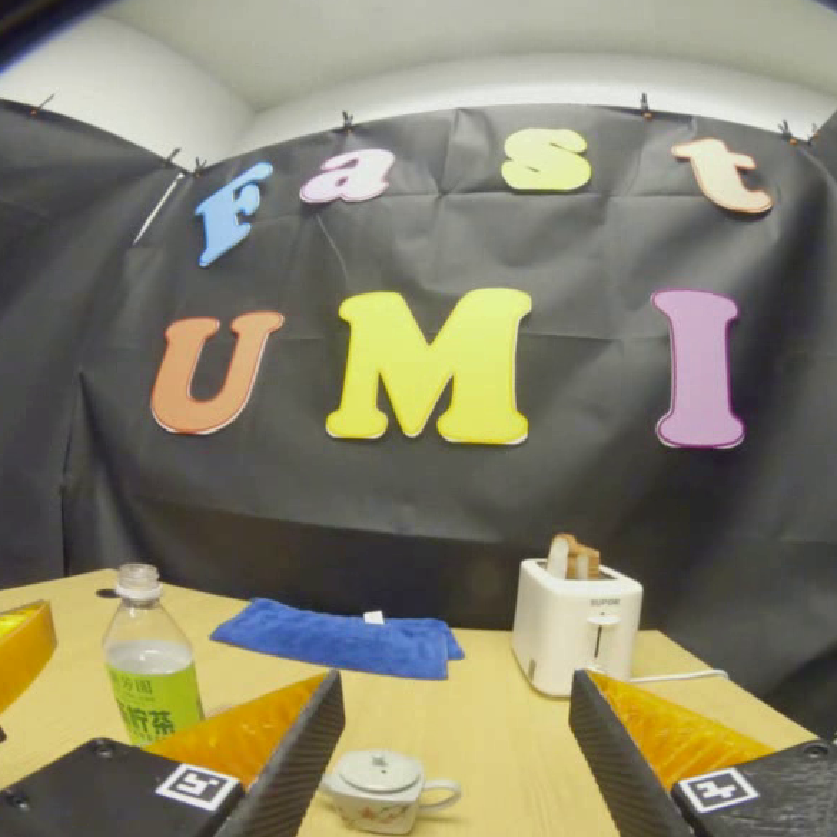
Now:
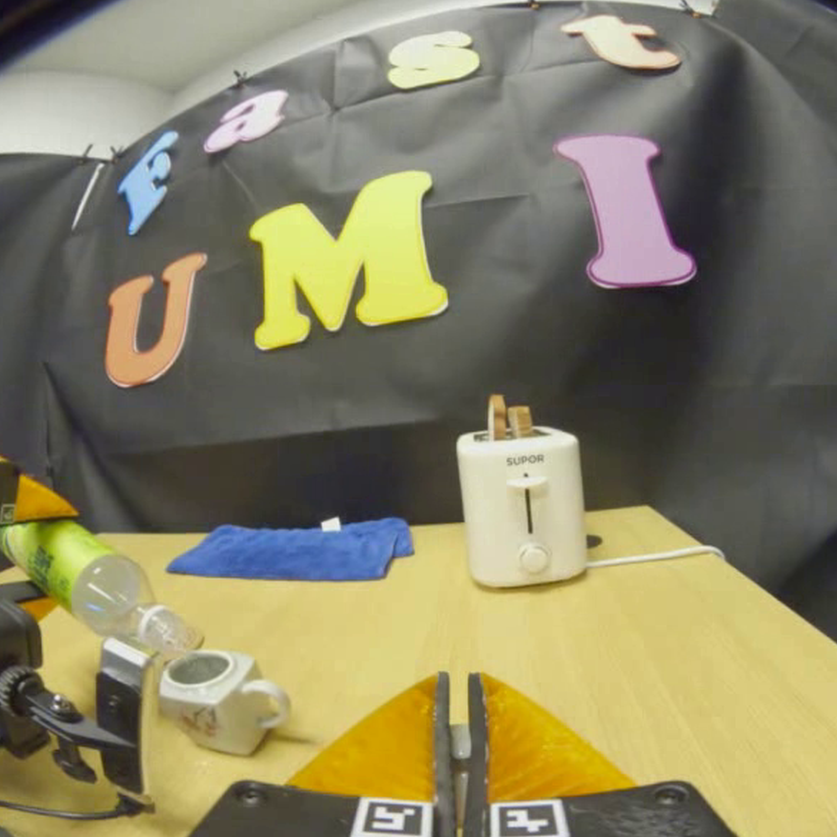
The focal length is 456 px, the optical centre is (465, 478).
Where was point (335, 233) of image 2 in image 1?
[429, 337]
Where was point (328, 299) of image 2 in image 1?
[410, 403]
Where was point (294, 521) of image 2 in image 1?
[335, 607]
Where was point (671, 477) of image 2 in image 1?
[684, 609]
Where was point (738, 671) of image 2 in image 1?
hidden
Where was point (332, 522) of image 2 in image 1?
[375, 615]
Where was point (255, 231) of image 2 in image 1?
[345, 309]
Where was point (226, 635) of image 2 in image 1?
hidden
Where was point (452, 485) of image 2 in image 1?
[504, 601]
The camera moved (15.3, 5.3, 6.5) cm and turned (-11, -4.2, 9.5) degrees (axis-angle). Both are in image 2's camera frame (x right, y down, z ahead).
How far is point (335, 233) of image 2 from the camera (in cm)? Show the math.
Match in image 1: (429, 337)
Lens distortion: too large to triangulate
Depth ≈ 65.5 cm
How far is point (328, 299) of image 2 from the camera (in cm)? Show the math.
Match in image 1: (410, 403)
Lens distortion: too large to triangulate
Depth ≈ 67.7 cm
